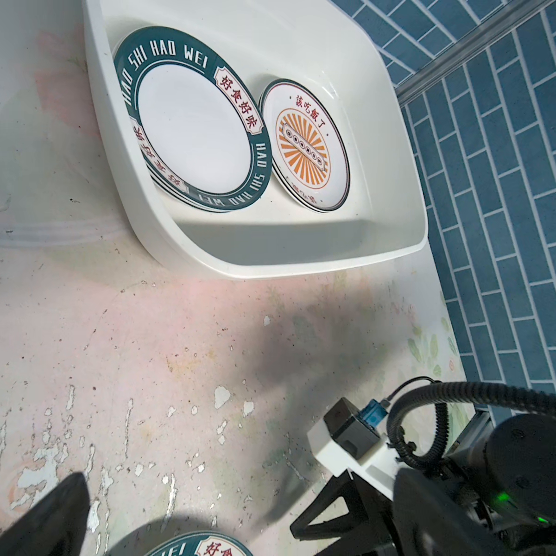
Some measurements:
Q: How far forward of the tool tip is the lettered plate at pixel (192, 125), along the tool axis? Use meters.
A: 0.295 m
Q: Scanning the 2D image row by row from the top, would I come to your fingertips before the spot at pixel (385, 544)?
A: yes
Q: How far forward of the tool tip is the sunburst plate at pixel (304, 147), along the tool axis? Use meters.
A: 0.415 m
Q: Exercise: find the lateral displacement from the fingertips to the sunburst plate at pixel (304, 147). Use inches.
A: 3.4 in right
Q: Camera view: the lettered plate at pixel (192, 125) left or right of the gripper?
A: left
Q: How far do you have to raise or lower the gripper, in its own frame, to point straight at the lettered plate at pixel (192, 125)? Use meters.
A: 0.091 m up
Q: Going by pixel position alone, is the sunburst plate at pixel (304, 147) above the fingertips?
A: yes
